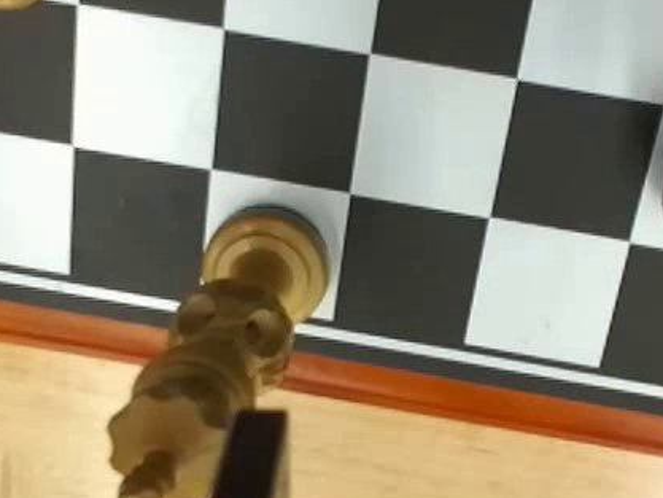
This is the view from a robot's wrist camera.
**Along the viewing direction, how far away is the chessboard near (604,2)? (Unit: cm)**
30.4

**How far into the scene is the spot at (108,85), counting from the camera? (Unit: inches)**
13.1

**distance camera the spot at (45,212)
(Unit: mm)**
349

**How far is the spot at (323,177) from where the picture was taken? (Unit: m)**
0.333

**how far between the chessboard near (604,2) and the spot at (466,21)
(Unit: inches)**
1.4

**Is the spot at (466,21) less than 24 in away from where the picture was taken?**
yes

